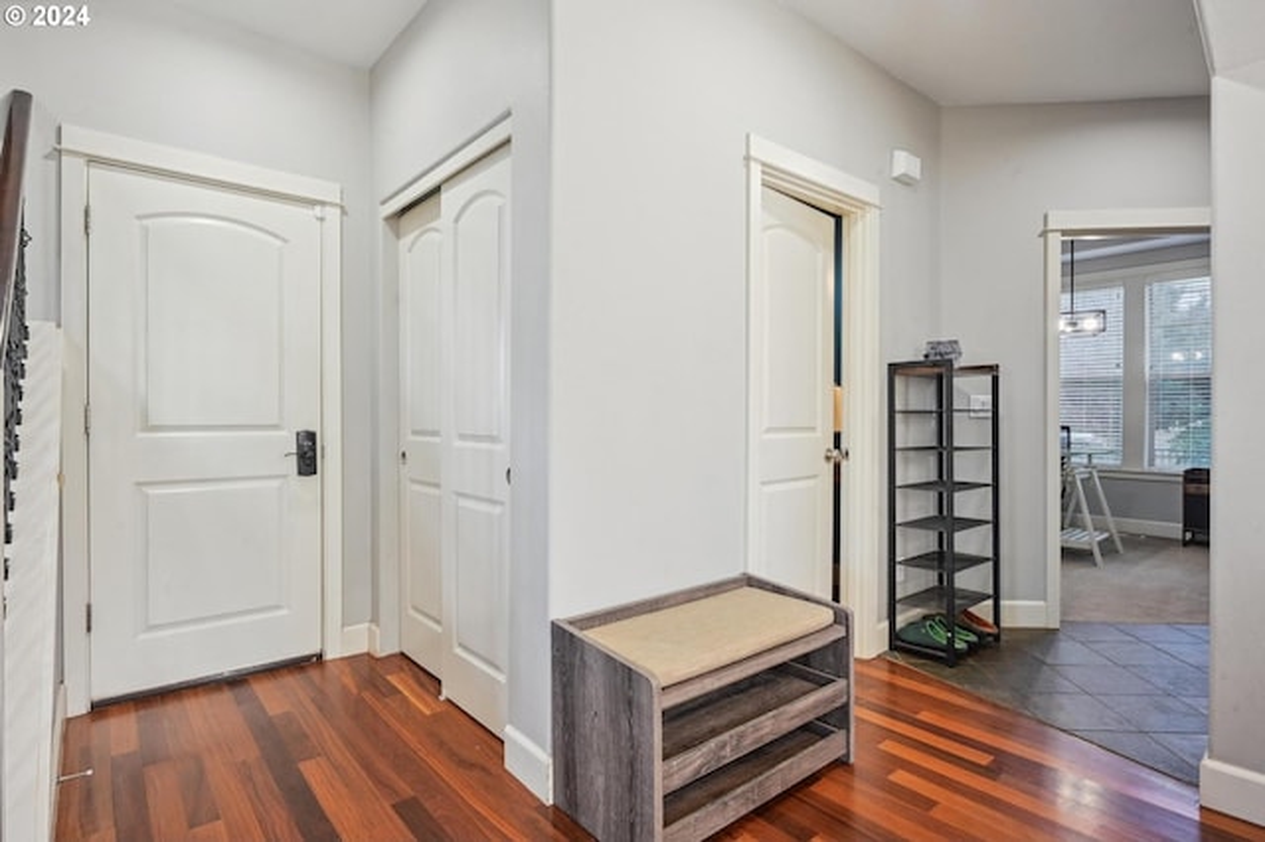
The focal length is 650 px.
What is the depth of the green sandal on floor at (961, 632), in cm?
312.3
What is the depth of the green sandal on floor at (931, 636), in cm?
310.2
